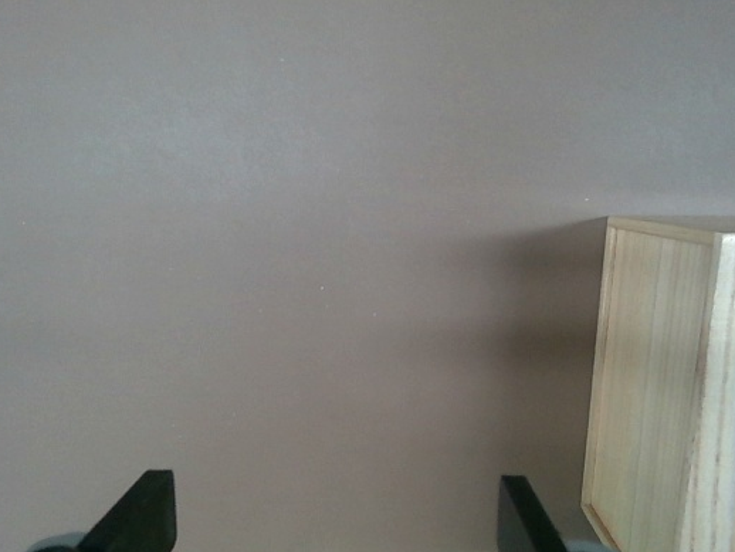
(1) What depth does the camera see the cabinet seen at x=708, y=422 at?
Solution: about 40.3 centimeters
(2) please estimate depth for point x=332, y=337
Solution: about 62.5 centimeters
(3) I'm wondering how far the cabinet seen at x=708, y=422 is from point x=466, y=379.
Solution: about 26.4 centimeters
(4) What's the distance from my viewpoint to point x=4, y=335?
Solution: about 64.2 centimeters
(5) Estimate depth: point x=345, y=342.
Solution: about 62.5 centimeters
